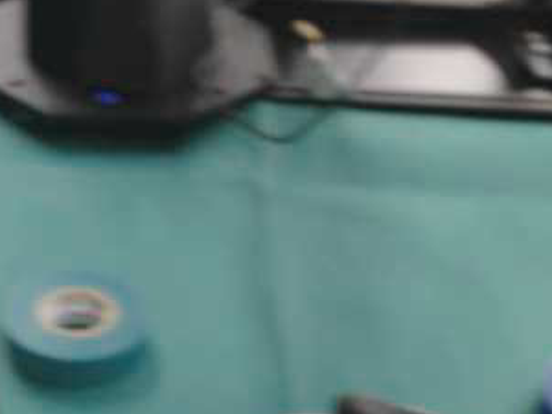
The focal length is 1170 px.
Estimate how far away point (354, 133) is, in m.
0.767
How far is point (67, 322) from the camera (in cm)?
56.8
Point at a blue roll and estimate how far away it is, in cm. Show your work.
Location: (72, 326)
Opposite edges: (2, 329), (144, 329)
Span in pixels = 144 - 2 = 142 px
True span ≈ 6.7 cm
Depth = focal length × true span / span in pixels = 1170 × 6.7 / 142 = 55.2 cm
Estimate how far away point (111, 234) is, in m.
0.655
